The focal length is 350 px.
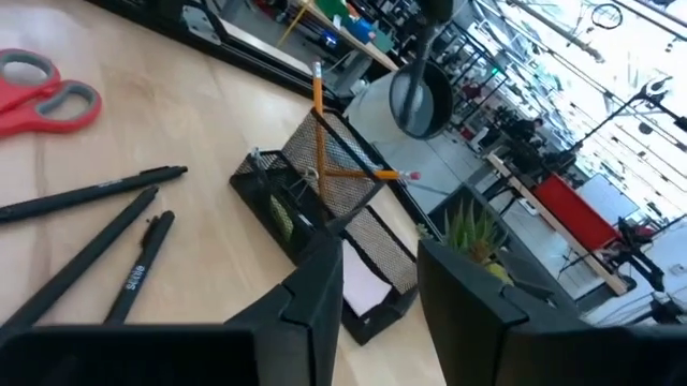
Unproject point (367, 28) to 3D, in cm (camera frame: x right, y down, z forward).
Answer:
(16.2, -121.9, 252.1)

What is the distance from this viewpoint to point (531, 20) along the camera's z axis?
3.782 meters

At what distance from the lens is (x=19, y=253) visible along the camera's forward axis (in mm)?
186

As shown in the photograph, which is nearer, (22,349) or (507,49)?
(22,349)

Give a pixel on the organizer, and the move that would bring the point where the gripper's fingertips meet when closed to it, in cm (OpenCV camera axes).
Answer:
(322, 199), offset (-3.5, -1.3, 25.5)

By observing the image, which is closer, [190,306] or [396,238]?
[190,306]

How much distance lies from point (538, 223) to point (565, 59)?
2.121 meters

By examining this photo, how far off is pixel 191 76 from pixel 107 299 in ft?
1.058

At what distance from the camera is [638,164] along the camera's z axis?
10.018 ft

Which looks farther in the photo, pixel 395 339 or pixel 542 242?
pixel 542 242

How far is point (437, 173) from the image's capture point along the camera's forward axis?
13.895 ft

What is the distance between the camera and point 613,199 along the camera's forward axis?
311.6 centimetres

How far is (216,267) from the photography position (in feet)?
0.870

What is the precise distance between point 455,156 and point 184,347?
15.769 ft

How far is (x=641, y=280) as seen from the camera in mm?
2155

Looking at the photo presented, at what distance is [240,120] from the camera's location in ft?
1.459

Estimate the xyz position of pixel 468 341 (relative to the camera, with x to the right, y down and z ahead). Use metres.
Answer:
(0.025, 0.030, 0.070)

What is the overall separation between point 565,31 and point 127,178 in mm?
4404
